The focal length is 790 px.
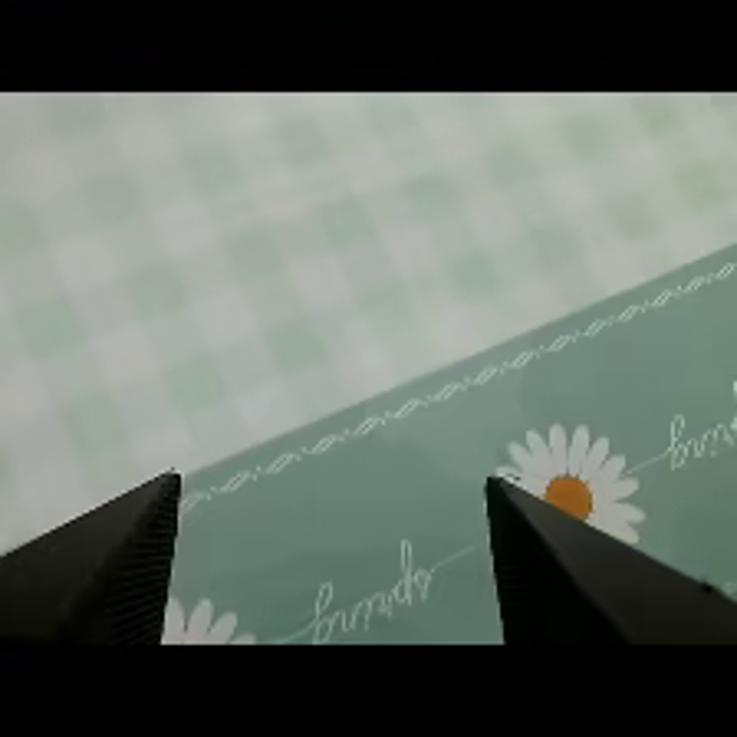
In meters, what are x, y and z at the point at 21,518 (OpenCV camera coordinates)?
(-0.211, 0.090, 0.519)

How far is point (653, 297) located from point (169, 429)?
0.404 meters

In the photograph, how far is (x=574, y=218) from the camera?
0.660m

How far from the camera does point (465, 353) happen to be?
60.9 centimetres

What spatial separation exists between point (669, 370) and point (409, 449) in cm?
23.0

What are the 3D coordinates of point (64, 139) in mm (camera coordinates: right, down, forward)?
(-210, -182, 593)

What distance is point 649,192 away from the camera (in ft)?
2.236

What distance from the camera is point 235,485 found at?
550 millimetres

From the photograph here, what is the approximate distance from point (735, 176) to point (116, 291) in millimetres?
542

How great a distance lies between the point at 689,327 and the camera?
2.143 ft

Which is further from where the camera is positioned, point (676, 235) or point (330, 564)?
point (676, 235)

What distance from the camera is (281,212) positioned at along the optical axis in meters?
0.611

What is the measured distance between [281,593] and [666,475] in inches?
12.23

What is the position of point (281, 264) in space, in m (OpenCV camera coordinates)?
(-0.047, -0.088, 0.599)

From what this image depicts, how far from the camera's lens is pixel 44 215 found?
575 millimetres

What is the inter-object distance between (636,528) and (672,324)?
0.572ft

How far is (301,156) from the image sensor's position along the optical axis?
2.056 ft

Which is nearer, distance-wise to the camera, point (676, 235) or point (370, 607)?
point (370, 607)

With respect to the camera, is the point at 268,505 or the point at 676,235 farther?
the point at 676,235

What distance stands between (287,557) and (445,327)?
212 millimetres

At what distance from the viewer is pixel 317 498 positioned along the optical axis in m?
0.558
